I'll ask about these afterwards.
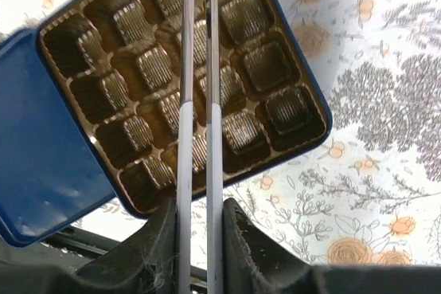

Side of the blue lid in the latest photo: left.
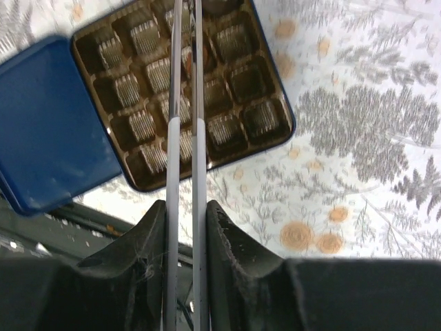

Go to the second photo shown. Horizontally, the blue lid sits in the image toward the left.
